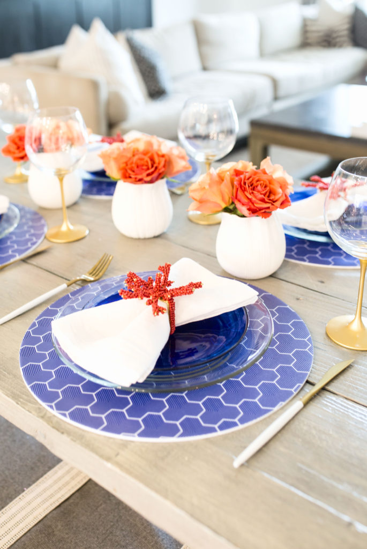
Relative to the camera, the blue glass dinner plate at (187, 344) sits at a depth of 1019 mm.
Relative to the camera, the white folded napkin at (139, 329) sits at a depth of 981 mm.
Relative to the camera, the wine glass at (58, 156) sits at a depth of 1269 mm.
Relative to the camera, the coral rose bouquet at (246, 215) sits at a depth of 1147 mm.
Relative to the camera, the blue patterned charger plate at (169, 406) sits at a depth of 931 mm.
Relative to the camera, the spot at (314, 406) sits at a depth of 946 mm.
